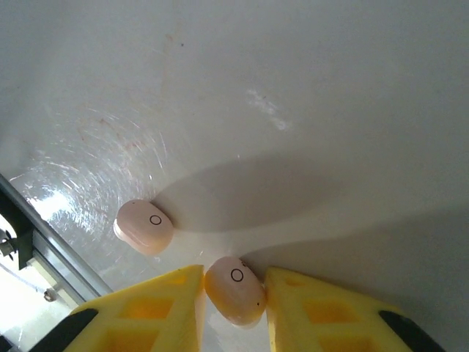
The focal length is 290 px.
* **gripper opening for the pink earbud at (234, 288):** 1.5 cm
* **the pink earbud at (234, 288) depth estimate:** 8.4 cm
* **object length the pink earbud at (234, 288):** 2.2 cm
